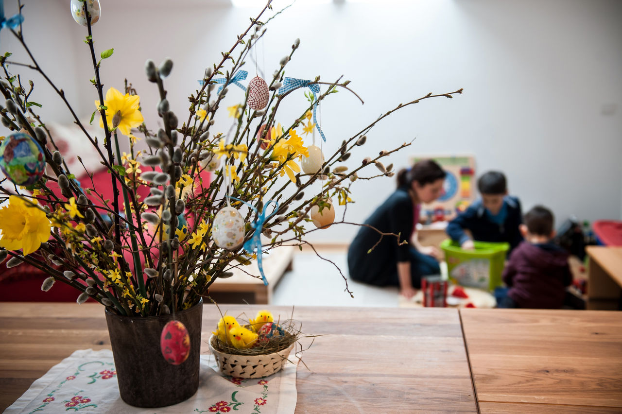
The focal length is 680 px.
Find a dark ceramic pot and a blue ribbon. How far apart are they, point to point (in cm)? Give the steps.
Dark ceramic pot: at (150, 362), depth ≈ 106.0 cm
Blue ribbon: at (257, 232), depth ≈ 91.0 cm
Offset across the image ≈ 27.4 cm
Depth offset = 106.0 - 91.0 = 15.0 cm
Straight-line distance = √(offset across the image² + depth offset²) = √(27.4² + 15.0²) = 31.2 cm
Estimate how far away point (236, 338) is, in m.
1.206
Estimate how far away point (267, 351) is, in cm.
119.7
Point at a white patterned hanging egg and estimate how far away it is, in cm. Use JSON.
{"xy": [228, 229], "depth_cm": 92.6}
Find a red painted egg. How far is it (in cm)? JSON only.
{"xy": [175, 342], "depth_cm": 92.5}
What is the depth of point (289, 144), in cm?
101.3
